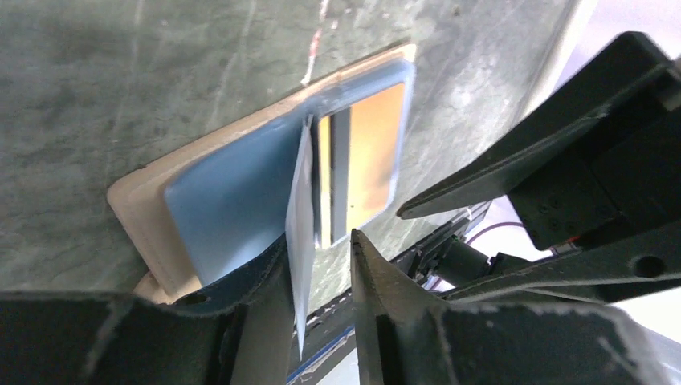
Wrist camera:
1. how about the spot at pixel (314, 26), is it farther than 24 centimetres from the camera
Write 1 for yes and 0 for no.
0
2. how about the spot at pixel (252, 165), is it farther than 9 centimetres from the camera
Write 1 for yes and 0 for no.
1
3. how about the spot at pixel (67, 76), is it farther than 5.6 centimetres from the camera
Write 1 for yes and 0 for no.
1
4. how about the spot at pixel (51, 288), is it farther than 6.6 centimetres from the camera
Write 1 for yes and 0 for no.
1
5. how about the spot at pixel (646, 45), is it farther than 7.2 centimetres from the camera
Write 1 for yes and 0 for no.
1
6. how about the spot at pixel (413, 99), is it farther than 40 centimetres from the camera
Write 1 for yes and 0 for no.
0
